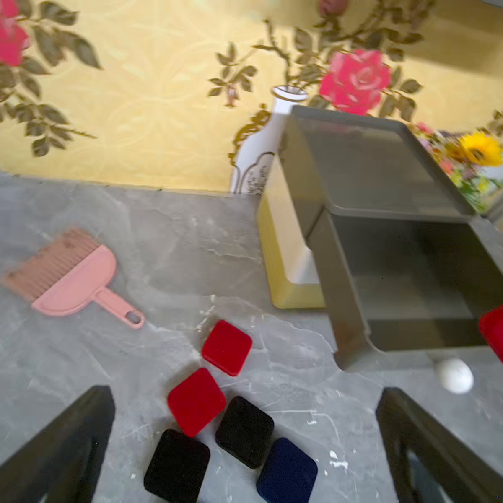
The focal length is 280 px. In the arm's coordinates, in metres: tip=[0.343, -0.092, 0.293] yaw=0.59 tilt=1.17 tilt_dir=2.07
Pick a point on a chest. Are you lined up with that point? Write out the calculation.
Chest: pixel (370, 174)
Where the gripper would land if it went straight down: (186, 463)
Error right in the picture ≈ 0.185 m
Error up in the picture ≈ 0.265 m
Picture right, in the arm's axes = (cos(yaw), sin(yaw)) = (cos(0.59), sin(0.59)) = (0.831, 0.556)
Picture up, in the arm's axes = (-sin(yaw), cos(yaw)) = (-0.556, 0.831)
Move = error right × picture right + error up × picture up = 0.185 × (0.831, 0.556) + 0.265 × (-0.556, 0.831) = (0.006, 0.323) m
Target = tip + move = (0.343, -0.092) + (0.006, 0.323) = (0.349, 0.231) m
Length of the move = √(0.006² + 0.323²) = 0.323 m
Lined up (within 0.02 m)? 0.323 ≥ 0.02, so no
